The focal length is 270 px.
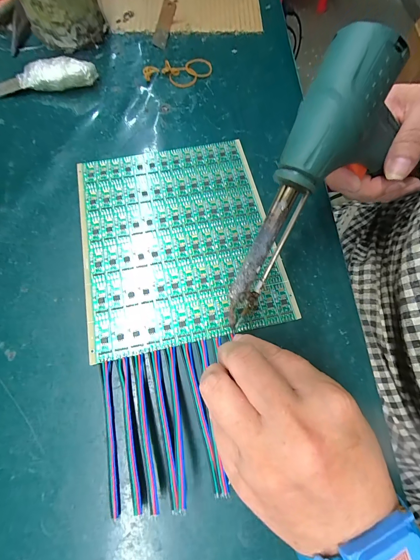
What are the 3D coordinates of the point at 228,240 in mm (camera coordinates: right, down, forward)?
(16, -35, 236)

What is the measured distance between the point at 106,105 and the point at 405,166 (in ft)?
0.97

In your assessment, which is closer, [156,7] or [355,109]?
[355,109]

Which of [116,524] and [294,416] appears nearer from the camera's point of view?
[294,416]

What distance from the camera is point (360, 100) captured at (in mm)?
145

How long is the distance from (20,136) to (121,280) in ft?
0.66

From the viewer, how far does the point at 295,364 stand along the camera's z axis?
5.80 inches

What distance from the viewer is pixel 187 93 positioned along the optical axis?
0.993ft

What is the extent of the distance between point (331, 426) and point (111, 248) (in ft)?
0.66

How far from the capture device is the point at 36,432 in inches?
7.23

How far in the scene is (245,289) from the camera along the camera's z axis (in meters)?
0.18

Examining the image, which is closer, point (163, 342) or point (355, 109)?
point (355, 109)

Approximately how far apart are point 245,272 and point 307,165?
7.5 cm

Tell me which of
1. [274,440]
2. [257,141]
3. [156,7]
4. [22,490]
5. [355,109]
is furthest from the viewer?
[156,7]

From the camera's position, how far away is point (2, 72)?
304mm

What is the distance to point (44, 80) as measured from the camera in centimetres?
28.6

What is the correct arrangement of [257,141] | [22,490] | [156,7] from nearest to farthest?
[22,490], [257,141], [156,7]

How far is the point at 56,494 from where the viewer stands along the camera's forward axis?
0.564ft

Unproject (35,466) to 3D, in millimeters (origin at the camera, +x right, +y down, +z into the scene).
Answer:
(-116, 124, 176)

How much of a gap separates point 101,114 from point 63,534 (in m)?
0.36

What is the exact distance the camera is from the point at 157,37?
1.072 feet

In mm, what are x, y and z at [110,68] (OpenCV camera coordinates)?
(-118, -251, 316)

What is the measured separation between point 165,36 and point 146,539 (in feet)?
1.62
